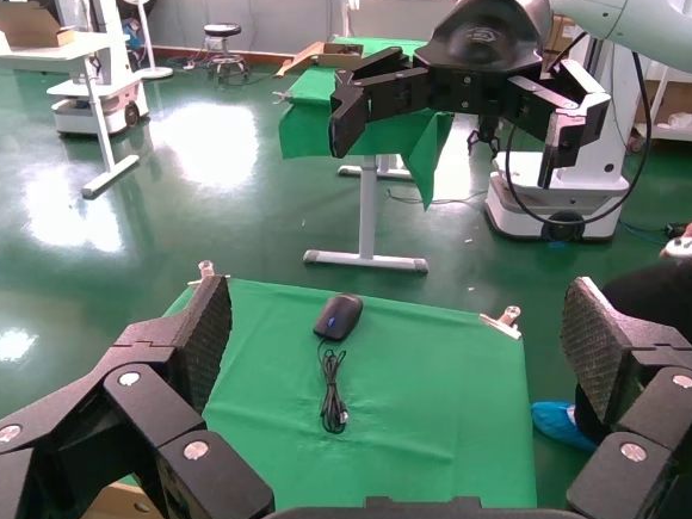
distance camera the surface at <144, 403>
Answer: The camera is 9.8 cm from the surface at <144, 403>.
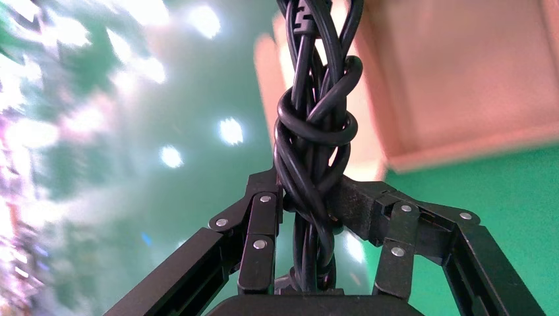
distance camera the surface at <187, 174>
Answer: The camera is 74.4 cm from the surface at <187, 174>.
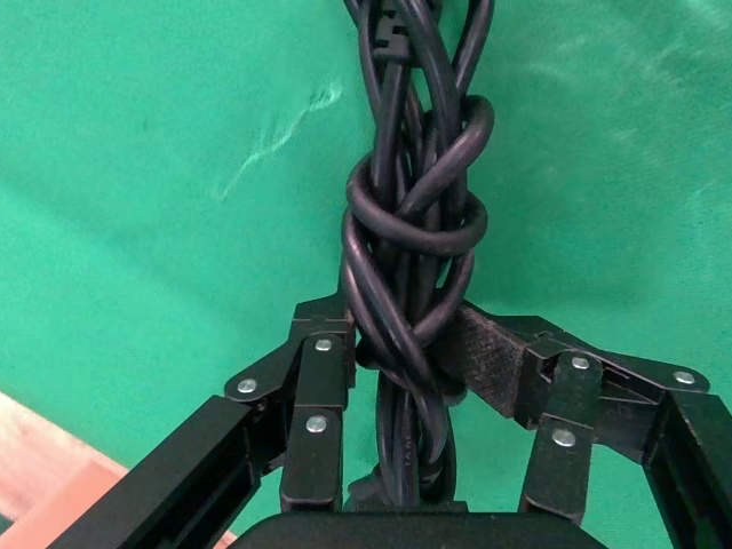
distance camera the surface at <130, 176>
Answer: The camera is 18.6 cm from the surface at <130, 176>.
